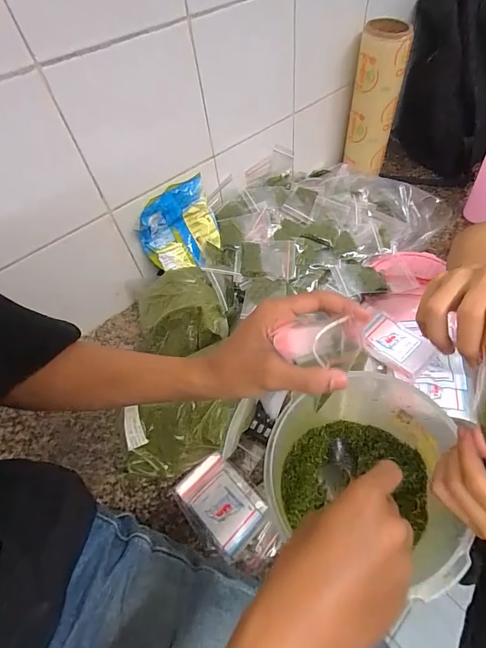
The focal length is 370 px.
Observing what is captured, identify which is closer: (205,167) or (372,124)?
(205,167)

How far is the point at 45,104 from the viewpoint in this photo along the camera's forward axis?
439 millimetres

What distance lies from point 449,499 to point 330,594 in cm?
15.4

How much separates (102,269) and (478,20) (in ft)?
2.975

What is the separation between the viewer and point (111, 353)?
0.384 metres

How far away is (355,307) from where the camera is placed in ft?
1.001

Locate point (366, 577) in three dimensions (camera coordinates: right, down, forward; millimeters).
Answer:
(73, 146, 218)

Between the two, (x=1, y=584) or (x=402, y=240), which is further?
(x=402, y=240)

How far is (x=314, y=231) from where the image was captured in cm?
67.8

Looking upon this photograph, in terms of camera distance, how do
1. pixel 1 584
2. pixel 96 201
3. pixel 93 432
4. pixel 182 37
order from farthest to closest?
pixel 93 432 > pixel 96 201 > pixel 182 37 > pixel 1 584

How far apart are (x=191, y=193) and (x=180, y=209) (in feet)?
0.116

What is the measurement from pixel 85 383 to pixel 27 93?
0.327m

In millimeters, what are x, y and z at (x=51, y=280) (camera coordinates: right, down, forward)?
(-309, -77, 655)

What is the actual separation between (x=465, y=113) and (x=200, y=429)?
0.842 m

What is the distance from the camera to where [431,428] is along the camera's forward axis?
42.0 cm

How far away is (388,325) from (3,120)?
603mm

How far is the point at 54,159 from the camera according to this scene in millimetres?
493

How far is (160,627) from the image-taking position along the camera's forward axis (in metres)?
0.378

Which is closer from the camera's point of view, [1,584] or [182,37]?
[1,584]

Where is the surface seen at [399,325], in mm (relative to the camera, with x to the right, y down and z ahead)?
(277, 0, 621)

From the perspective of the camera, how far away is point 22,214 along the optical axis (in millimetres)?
533

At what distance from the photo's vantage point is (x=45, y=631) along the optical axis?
1.097ft

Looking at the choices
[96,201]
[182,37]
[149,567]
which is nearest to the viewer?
[149,567]
